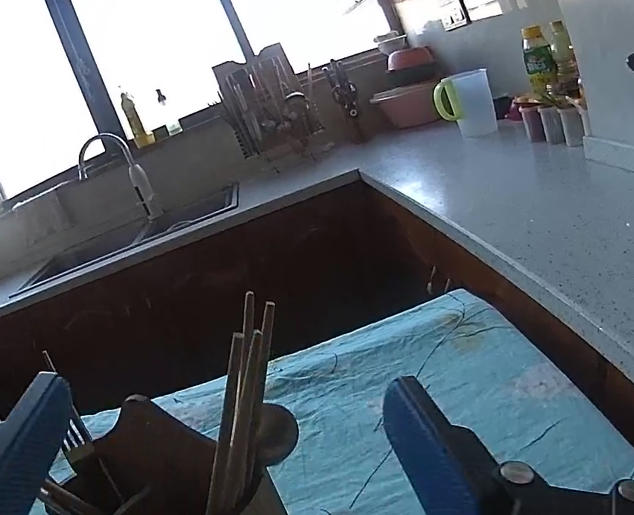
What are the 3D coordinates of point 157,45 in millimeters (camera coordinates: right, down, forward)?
(-633, -897, 1690)

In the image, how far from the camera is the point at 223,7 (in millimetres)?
1691

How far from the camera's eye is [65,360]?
1.26 m

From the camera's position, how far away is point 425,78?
4.942 ft

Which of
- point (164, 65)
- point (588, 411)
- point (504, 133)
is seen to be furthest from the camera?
point (164, 65)

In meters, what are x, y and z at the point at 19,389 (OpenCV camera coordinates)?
(-0.983, 0.460, 1.268)

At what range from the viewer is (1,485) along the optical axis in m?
0.07

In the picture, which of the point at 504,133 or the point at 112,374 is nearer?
the point at 504,133

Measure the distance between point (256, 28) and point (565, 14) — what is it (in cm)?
142.2

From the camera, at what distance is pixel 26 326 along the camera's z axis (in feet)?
3.97

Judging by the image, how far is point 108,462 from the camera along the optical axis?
27.9cm

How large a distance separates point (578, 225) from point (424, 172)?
488 millimetres

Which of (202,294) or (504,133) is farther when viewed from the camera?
(202,294)

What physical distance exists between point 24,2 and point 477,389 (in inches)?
86.70

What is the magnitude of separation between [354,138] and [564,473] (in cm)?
141.5

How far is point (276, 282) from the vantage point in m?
1.29

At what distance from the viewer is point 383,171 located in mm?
1101

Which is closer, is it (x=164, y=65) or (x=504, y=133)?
(x=504, y=133)

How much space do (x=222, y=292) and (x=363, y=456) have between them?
0.94 m

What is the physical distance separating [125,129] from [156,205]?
0.42 meters

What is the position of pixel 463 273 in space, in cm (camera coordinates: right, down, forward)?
(23.9, 2.6, 71.6)

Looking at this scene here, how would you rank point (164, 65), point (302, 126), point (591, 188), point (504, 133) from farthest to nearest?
point (164, 65) > point (302, 126) > point (504, 133) > point (591, 188)

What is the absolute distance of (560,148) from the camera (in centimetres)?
81.6
